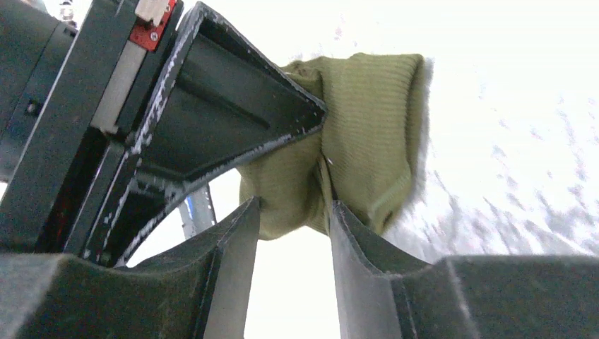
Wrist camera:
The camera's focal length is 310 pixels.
further back: point (521, 164) or point (12, 242): point (521, 164)
more remote of point (578, 110) and point (333, 232): point (333, 232)
closest to lens, point (318, 80) or point (506, 189): point (506, 189)
estimated depth of point (517, 105): 3.8 inches
true distance point (12, 242) to point (506, 189): 5.9 inches
